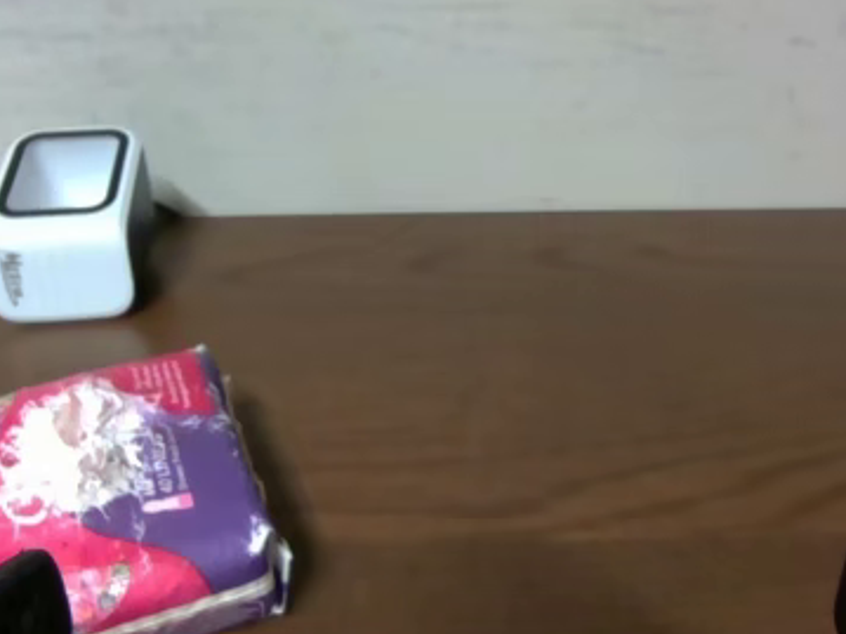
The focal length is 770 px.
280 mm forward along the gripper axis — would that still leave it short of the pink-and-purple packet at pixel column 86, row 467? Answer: No
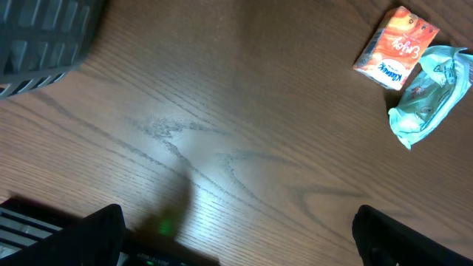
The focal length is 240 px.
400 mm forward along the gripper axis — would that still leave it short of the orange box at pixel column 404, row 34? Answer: No
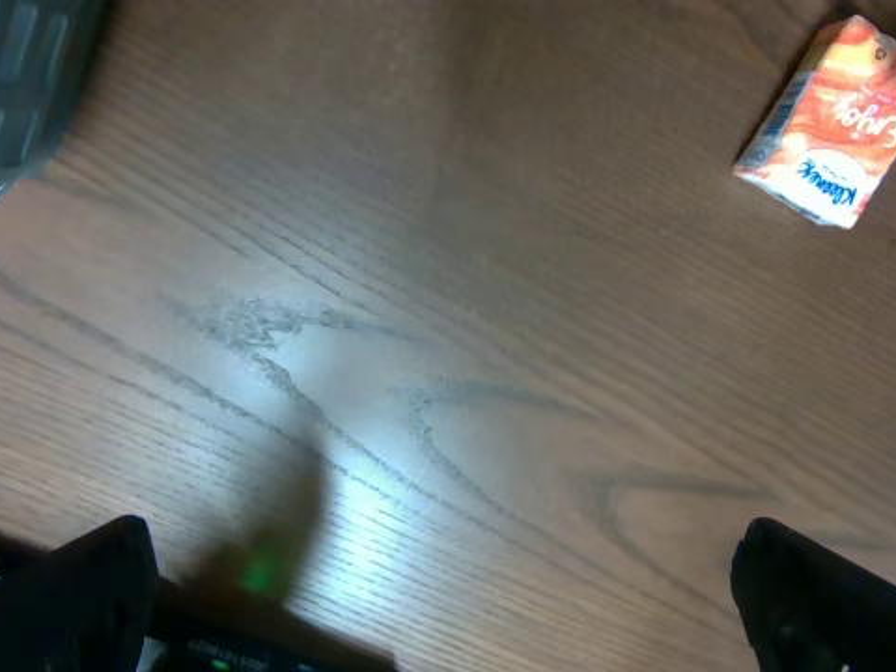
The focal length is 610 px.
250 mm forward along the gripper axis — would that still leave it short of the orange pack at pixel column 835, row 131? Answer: No
